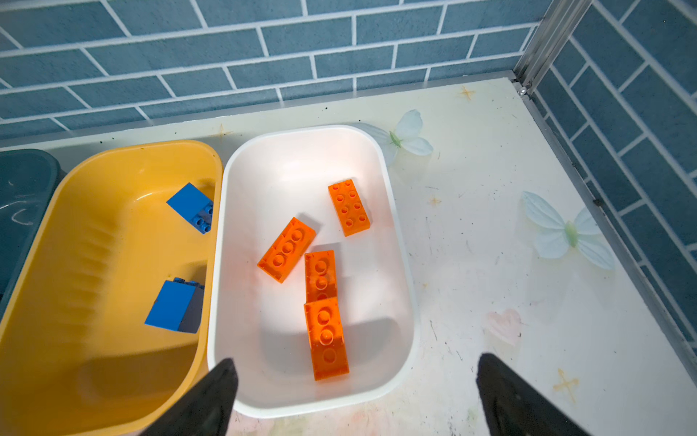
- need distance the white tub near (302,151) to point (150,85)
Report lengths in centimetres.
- Roughly 26.7 centimeters.
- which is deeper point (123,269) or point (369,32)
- Point (369,32) is the farther one.
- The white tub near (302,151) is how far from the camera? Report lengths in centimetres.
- That's 29.2 centimeters.
